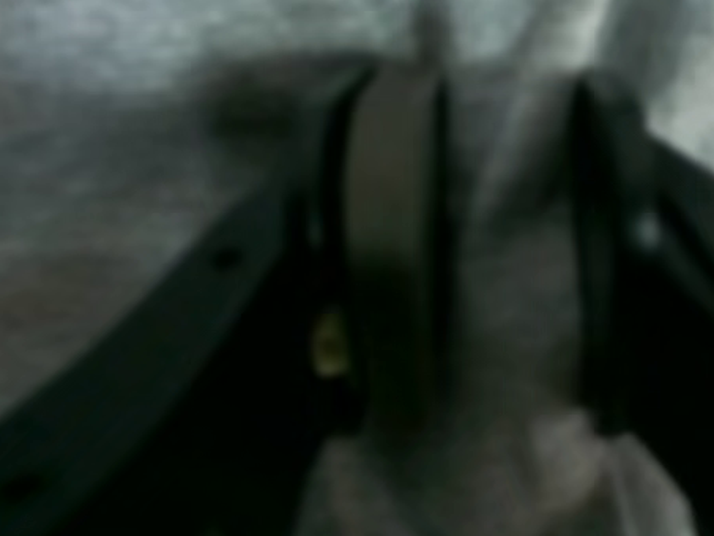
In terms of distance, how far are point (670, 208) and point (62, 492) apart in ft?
0.186

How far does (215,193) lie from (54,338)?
25 mm

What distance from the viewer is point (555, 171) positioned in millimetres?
100

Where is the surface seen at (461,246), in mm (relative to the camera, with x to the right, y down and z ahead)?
(13, -3, 102)

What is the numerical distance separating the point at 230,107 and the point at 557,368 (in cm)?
5.0

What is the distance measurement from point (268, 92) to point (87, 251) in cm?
2.9

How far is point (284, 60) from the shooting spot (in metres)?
0.104

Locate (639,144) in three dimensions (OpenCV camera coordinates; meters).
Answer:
(0.029, -0.012, 0.083)

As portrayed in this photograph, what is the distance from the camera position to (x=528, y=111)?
0.324 feet

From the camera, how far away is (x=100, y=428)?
66 millimetres

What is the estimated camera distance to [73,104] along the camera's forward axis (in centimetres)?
10.6

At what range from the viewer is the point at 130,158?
10.9 centimetres

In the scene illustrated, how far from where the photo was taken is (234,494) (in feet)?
0.260

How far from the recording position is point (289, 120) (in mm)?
106

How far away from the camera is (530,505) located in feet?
0.335

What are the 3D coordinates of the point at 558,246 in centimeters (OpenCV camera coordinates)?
(2.4, -0.3, 10.1)

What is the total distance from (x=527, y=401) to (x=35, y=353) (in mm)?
59

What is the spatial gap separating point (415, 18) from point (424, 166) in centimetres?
2.3
